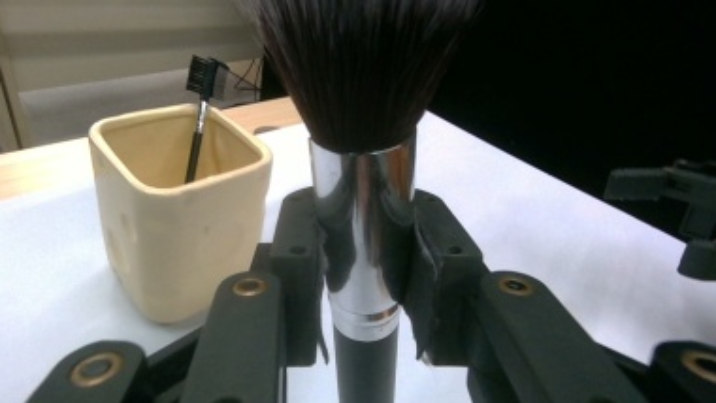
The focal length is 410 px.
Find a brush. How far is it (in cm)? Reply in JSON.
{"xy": [360, 29], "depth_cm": 6.1}
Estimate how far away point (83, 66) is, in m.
1.359
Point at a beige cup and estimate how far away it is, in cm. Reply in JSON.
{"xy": [183, 228], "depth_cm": 20.8}
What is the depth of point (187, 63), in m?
1.650
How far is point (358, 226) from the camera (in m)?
0.082
